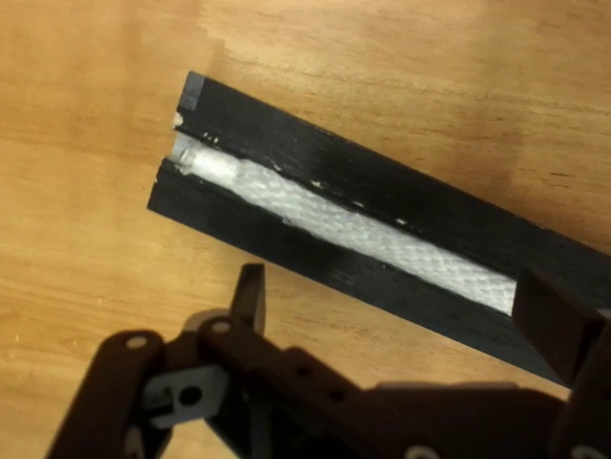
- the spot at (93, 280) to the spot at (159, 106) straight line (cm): 11.9
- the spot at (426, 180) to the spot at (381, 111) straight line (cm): 6.5
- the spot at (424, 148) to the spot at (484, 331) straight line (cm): 10.5
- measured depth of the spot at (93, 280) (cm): 29.9
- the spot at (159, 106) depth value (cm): 27.0
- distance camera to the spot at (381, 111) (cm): 26.2
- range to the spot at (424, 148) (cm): 26.6
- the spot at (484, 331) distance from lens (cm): 23.1
